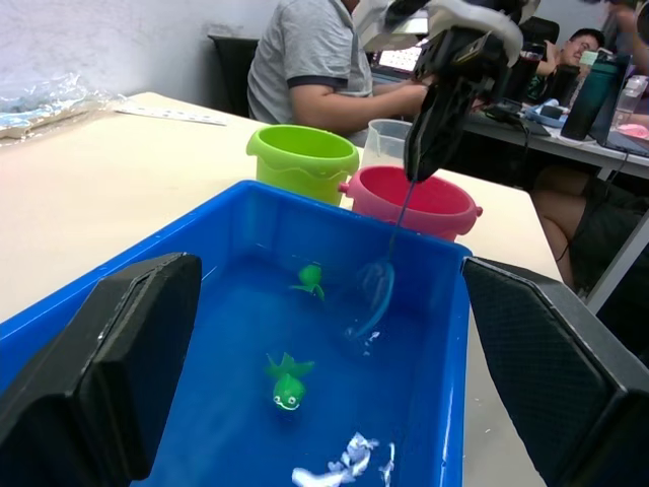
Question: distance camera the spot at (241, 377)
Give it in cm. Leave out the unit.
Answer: 22.7

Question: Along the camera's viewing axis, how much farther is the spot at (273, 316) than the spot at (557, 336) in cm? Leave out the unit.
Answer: 22.3

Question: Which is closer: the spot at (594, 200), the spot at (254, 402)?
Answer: spot at (254, 402)

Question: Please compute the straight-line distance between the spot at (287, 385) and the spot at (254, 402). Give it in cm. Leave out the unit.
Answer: 2.0

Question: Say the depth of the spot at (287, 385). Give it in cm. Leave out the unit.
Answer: 21.5

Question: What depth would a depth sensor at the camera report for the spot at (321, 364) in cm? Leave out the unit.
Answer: 24.5

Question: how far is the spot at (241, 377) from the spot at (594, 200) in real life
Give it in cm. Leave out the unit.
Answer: 132.2

